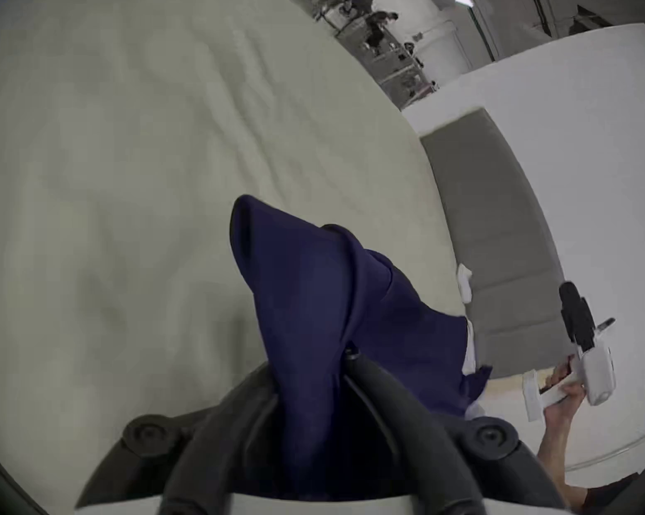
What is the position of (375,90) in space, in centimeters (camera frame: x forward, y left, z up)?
(68.8, -18.9, 59.6)

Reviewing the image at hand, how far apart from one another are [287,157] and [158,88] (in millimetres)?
156

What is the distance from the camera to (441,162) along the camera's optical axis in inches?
35.77

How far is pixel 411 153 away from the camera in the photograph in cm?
72.7

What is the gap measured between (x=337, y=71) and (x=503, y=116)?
1.006 meters

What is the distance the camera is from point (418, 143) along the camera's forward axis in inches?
36.47

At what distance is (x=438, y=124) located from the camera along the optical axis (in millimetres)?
952

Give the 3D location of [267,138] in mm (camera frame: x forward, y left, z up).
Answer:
(227, 60, 127)

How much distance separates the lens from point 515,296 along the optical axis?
595mm

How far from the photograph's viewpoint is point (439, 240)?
0.661 m

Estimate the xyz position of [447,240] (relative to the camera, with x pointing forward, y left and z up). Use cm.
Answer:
(76.7, -44.9, 5.5)

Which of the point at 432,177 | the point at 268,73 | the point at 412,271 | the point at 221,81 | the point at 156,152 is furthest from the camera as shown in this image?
the point at 432,177

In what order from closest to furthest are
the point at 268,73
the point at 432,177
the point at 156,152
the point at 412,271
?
the point at 156,152 → the point at 268,73 → the point at 412,271 → the point at 432,177

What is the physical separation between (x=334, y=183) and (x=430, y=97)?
57.48 inches

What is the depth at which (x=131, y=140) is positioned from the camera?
4.87 inches

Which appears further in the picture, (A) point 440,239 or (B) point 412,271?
(A) point 440,239

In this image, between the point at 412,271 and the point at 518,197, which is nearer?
the point at 412,271

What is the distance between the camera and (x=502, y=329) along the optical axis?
0.604 meters

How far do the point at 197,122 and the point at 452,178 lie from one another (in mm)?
978

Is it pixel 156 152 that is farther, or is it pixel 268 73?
pixel 268 73

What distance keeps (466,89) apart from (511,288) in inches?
47.83

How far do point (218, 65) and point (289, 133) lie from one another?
0.124m

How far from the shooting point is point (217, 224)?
0.171m
